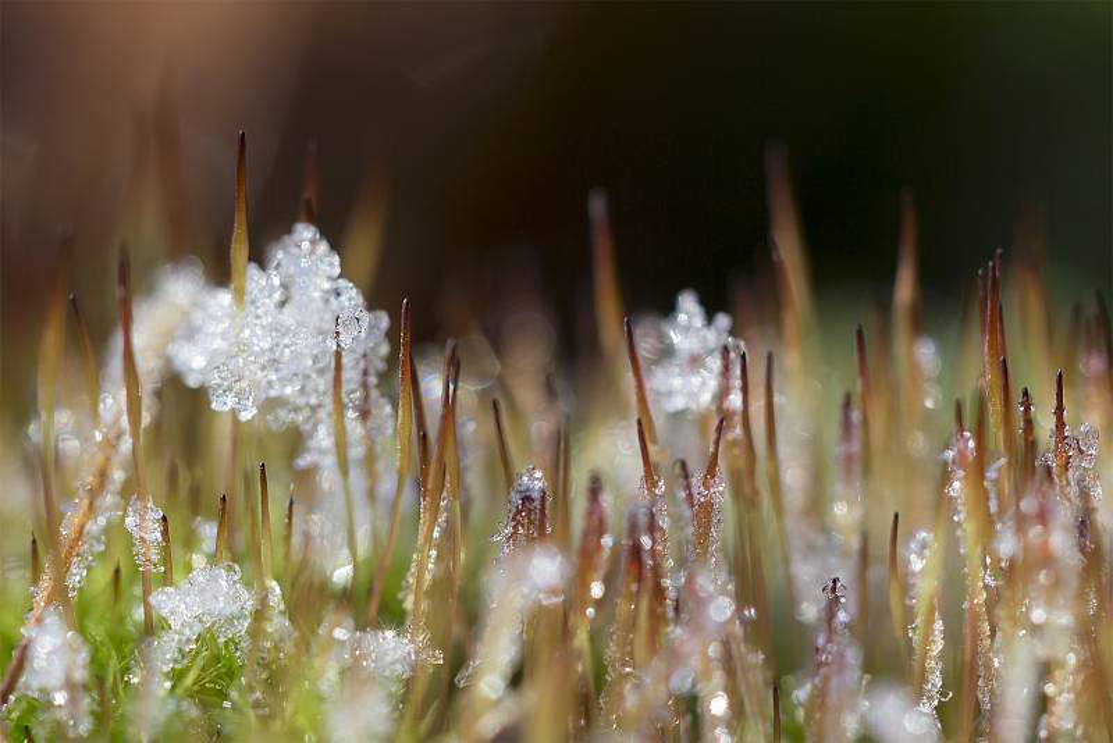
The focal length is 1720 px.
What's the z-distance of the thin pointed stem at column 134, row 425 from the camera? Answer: 4.9 cm.
